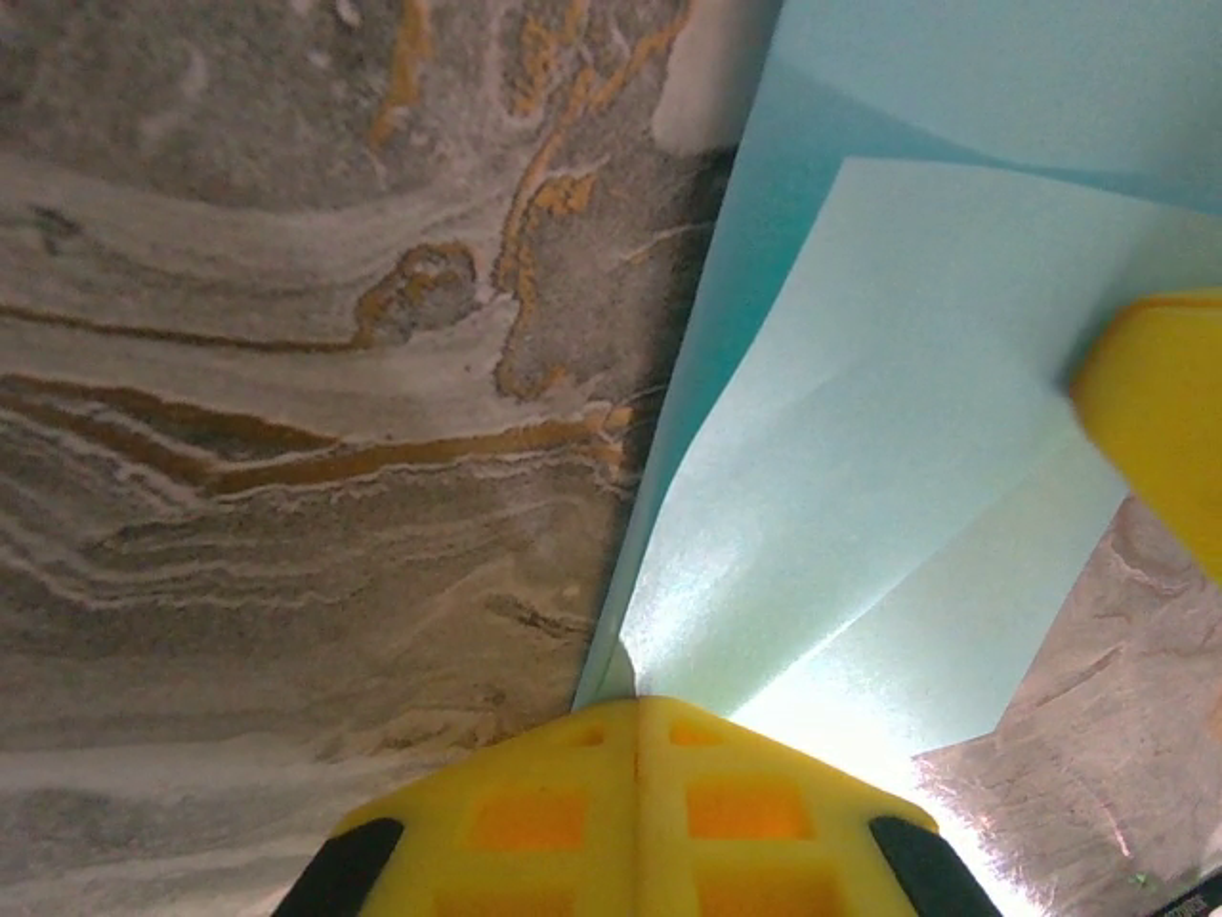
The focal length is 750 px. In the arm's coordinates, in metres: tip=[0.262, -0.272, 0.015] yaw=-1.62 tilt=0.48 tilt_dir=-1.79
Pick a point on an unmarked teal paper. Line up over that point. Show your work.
Unmarked teal paper: pixel (892, 497)
Spot straight below the gripper: (625, 733)
Error right in the image ≈ 0.035 m
Error up in the image ≈ 0.027 m
Image right, in the arm's axes = (cos(yaw), sin(yaw)) = (cos(-1.62), sin(-1.62)) = (-0.049, -0.999)
Image up, in the arm's axes = (-sin(yaw), cos(yaw)) = (0.999, -0.049)
Move = error right * image right + error up * image up = 0.035 * (-0.049, -0.999) + 0.027 * (0.999, -0.049) = (0.025, -0.036) m
Goal = tip + move = (0.262, -0.272) + (0.025, -0.036) = (0.287, -0.308) m
Distance to move = sqrt(0.025^2 + (-0.036)^2) = 0.044 m
Lined up already (within 0.02 m)? 0.044 >= 0.02, so no
